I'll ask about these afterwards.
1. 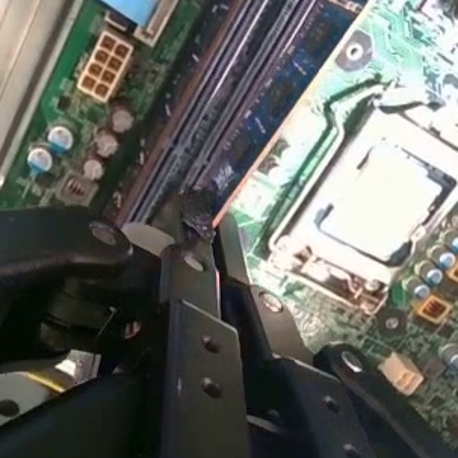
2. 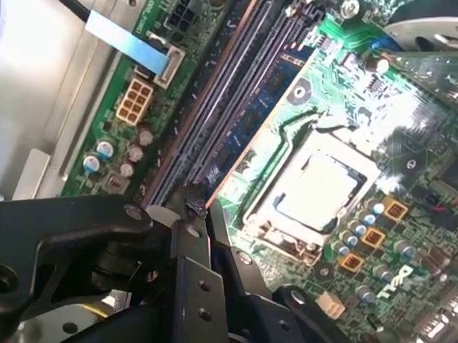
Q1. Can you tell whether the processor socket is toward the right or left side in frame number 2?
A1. right

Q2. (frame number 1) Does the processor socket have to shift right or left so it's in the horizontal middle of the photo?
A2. left

